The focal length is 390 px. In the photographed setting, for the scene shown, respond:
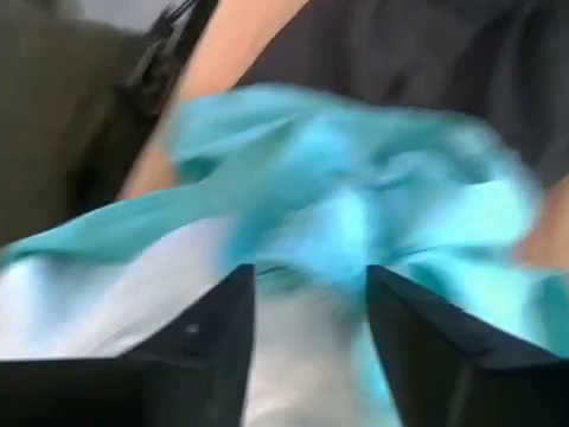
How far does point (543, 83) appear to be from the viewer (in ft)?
0.94

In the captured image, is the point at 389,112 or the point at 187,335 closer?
the point at 187,335

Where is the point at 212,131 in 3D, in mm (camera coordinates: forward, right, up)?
(296, -55, 64)

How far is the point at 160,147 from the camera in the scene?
0.31 meters

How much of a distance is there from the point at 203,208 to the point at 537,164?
0.24 m

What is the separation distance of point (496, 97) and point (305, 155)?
160 mm

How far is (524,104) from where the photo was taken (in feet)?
0.94

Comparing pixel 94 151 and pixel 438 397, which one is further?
pixel 94 151

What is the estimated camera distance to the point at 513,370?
0.172ft

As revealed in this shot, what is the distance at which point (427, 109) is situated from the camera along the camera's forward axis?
302 mm

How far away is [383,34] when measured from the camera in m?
0.30

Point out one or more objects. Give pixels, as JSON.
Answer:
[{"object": "teal garment", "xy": [346, 202]}]

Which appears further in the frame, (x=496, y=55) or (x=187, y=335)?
(x=496, y=55)

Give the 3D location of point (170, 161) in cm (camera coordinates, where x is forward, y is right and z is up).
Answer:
(30.3, -9.1, 4.1)

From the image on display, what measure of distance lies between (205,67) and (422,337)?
1.035ft

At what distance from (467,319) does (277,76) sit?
28.0cm

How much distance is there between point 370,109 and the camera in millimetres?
298

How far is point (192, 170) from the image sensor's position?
29.6 cm
